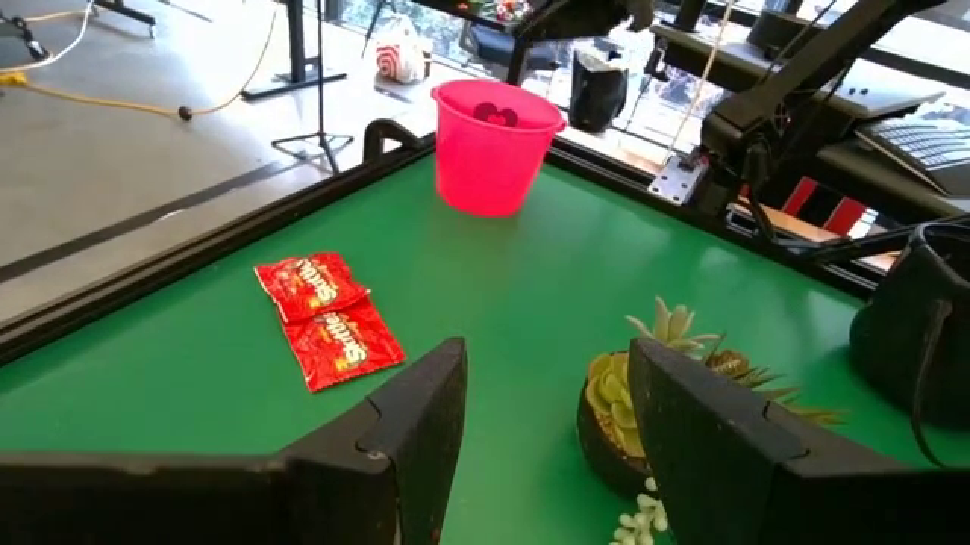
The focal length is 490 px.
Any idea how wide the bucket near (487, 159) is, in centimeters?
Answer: About 12.2 cm.
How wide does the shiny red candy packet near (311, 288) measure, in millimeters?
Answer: About 68 mm.
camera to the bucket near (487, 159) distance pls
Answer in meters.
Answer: About 0.520 m.
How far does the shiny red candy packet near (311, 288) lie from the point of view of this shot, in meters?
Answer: About 0.410 m.
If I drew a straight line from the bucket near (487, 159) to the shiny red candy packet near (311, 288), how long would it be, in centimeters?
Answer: About 22.7 cm.
